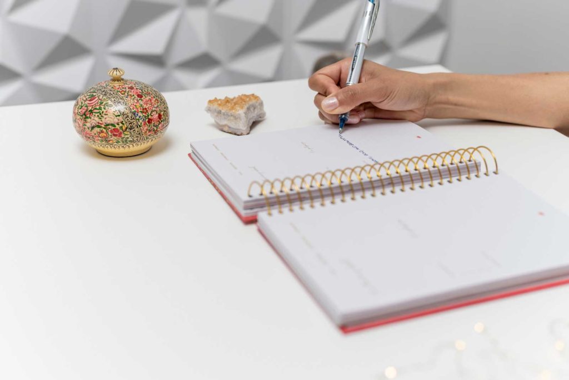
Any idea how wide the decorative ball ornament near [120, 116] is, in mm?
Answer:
My estimate is 71 mm.
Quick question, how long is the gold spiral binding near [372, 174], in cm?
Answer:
About 17.4 cm, I think.
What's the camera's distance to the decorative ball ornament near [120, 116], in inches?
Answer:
It's 25.9 in away.
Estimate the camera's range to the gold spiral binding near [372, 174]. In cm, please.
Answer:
Close to 62.7 cm.
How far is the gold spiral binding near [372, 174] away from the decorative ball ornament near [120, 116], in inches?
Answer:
Straight line: 7.4 in.
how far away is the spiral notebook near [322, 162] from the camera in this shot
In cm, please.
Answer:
Depth: 65.6 cm.
